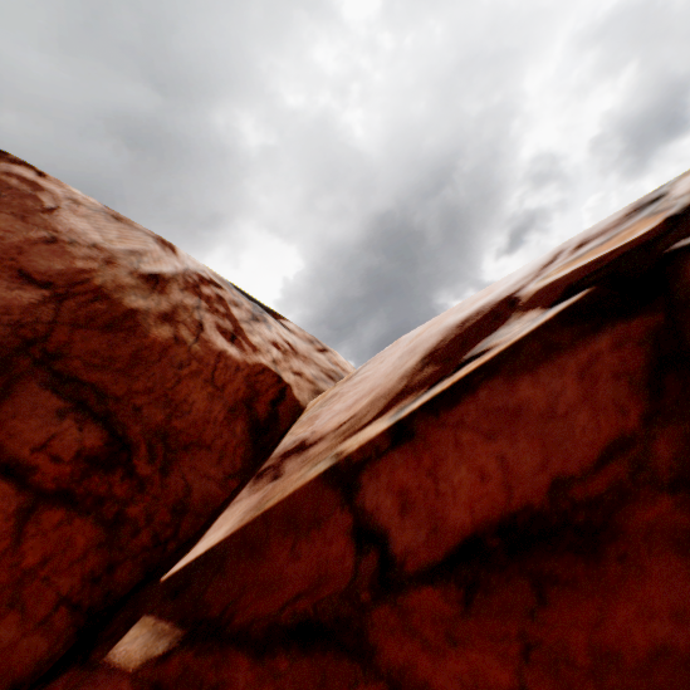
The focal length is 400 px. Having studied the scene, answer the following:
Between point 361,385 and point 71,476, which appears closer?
point 71,476

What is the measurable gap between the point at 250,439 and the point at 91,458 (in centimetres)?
223

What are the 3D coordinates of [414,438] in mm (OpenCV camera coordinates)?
(609, 813, 3501)

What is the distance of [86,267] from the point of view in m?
6.10

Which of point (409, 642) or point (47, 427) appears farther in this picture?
point (47, 427)

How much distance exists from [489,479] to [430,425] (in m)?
0.66

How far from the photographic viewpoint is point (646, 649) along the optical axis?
2163 mm

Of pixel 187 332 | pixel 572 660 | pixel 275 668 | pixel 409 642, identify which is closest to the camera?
pixel 572 660

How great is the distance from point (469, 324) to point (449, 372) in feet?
3.65

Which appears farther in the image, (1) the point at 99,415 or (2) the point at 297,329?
(2) the point at 297,329

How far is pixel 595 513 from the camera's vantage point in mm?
2539

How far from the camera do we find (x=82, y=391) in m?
5.12

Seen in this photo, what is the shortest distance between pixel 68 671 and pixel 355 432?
359 cm

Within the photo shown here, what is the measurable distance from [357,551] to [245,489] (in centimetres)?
277

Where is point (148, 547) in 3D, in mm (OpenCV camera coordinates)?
(-2454, 2545, 5153)

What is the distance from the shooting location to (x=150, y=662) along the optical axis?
351cm

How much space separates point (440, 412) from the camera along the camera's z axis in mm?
3457

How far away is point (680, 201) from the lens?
3442mm

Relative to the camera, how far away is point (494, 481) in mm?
2955

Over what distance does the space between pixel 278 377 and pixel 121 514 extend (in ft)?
10.7

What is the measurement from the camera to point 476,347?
4011mm

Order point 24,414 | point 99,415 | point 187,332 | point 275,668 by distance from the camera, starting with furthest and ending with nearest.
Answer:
1. point 187,332
2. point 99,415
3. point 24,414
4. point 275,668

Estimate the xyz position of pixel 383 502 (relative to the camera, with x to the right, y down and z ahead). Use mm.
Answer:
(335, 1328, 3400)
